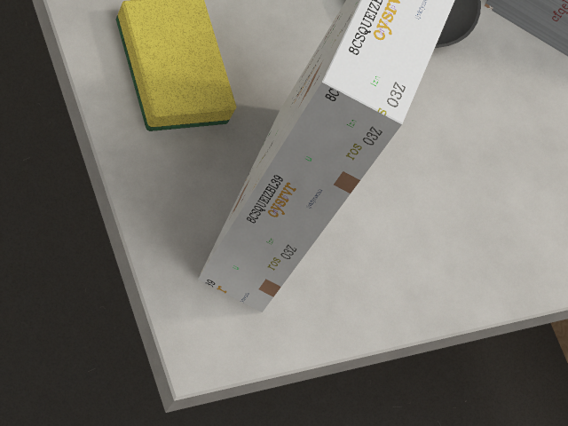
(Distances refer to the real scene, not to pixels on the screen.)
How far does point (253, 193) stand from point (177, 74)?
0.211 meters

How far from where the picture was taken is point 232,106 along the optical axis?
4.212ft

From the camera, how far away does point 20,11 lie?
7.941ft

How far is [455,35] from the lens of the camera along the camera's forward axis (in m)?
1.406

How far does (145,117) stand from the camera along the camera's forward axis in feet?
4.192

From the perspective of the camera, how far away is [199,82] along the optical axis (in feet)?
4.213

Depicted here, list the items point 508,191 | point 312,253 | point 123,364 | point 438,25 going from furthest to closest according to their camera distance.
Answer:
point 123,364, point 508,191, point 312,253, point 438,25

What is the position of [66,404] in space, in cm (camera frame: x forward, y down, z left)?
(214.9, 26.4, 30.0)

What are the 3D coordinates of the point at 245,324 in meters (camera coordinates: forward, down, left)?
(1.225, 0.088, 0.030)

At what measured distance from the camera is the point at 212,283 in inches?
48.27

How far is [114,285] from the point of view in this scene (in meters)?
2.255

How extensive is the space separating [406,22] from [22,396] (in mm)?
1252

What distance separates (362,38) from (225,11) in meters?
0.375

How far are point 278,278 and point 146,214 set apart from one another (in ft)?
0.425

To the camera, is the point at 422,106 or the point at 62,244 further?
the point at 62,244

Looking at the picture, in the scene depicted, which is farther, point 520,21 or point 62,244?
point 62,244

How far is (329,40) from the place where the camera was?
3.711 feet
